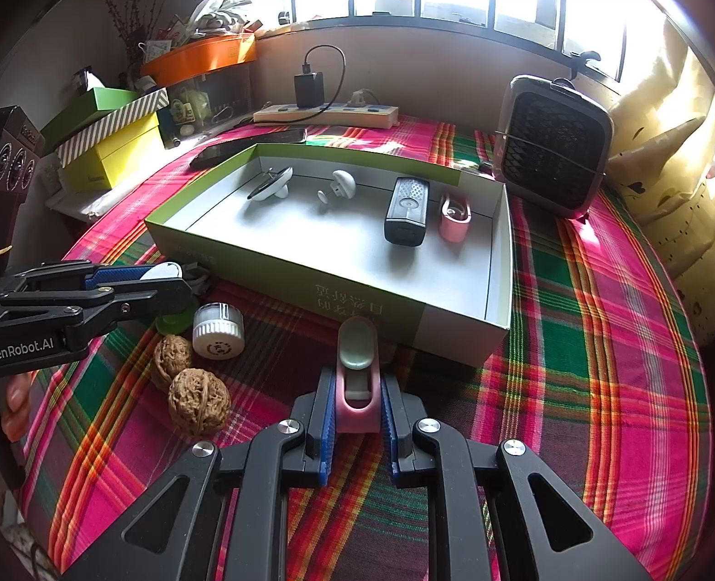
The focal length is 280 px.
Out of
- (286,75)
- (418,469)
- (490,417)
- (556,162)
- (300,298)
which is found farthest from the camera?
(286,75)

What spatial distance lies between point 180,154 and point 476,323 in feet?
1.784

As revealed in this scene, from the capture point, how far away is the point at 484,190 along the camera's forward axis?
0.200 m

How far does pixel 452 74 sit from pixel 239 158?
0.438 metres

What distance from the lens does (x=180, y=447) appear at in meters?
0.100

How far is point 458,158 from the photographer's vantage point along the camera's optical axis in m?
0.312

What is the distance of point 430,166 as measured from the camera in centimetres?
20.7

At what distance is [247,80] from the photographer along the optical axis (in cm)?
49.5

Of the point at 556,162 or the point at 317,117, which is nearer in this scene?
the point at 556,162

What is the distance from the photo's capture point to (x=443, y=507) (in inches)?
1.86

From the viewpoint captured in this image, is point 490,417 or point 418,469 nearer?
point 418,469

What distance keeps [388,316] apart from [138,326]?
16.4cm

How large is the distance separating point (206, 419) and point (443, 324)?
0.107m

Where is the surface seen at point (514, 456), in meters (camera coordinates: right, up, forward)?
(0.044, -0.045, 0.059)

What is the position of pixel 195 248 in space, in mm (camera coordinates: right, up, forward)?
(-101, 27, 154)

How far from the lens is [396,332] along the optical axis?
0.132 metres

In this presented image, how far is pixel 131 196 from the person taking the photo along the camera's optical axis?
28.4 cm

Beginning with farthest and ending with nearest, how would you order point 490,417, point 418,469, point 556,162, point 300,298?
point 556,162, point 300,298, point 490,417, point 418,469

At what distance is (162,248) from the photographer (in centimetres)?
17.8

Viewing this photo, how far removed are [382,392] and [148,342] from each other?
0.480 feet

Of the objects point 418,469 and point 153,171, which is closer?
point 418,469

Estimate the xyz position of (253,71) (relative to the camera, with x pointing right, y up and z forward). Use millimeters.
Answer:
(-247, 536, 493)

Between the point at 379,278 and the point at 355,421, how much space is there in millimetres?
91
